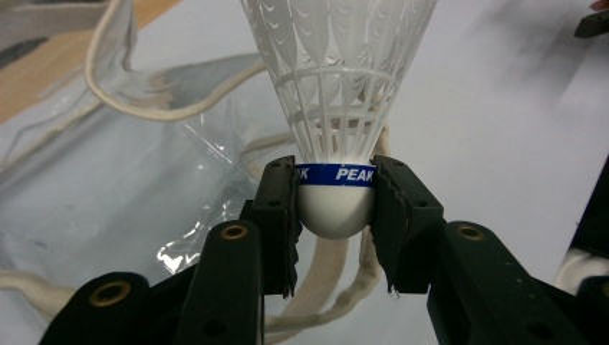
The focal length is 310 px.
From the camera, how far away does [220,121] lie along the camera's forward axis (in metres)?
0.316

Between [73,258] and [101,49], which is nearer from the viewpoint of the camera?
[101,49]

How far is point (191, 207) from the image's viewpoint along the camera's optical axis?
275 millimetres

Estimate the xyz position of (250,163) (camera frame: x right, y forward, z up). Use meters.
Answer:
(-0.050, 0.296, 0.008)

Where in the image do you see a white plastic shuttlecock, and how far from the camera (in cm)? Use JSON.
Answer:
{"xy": [338, 108], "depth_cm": 8.6}

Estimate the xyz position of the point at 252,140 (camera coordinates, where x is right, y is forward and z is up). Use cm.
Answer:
(-5.0, 30.9, 3.2)

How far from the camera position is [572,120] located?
32.9cm

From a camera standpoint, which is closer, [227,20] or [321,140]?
[321,140]

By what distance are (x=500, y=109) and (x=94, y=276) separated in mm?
420

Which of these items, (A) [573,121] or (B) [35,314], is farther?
(A) [573,121]

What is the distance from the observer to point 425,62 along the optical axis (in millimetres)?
359

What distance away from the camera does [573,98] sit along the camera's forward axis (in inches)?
13.45

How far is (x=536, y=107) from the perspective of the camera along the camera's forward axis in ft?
1.102

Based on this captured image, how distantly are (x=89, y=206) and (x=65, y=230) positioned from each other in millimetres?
27

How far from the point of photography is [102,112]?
315 mm

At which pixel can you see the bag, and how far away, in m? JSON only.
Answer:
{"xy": [107, 178], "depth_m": 0.285}

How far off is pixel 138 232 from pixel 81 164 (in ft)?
0.305

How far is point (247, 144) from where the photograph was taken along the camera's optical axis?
0.305 meters

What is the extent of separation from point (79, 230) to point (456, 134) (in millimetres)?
365
